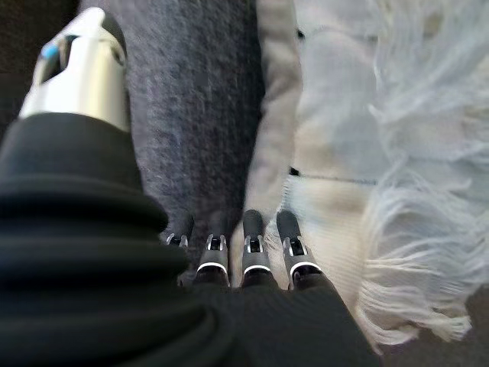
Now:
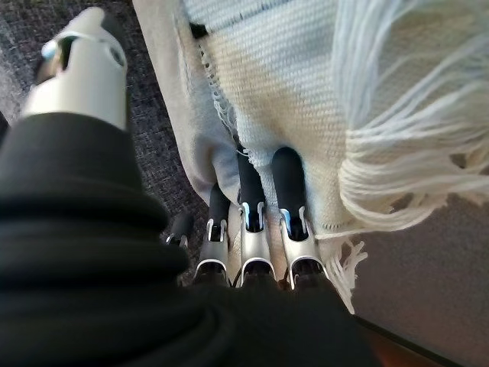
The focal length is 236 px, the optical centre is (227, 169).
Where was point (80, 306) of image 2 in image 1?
on the gripper
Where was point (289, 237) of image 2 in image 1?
moved
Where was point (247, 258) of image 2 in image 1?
moved
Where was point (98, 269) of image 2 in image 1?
on the gripper
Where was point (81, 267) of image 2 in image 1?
on the gripper
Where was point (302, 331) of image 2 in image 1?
on the gripper
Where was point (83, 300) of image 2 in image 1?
on the gripper
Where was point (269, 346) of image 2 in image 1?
on the gripper
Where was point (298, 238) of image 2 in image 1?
on the gripper
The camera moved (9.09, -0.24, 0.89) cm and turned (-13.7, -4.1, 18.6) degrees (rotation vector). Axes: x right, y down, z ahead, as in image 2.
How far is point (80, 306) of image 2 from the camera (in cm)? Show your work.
Same point in image 1: it moves with the camera, so can't triangulate
Depth by eye ≈ 4.7 cm
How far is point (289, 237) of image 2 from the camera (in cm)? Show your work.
Same point in image 1: it moved, so can't triangulate
Depth by eye ≈ 10.3 cm
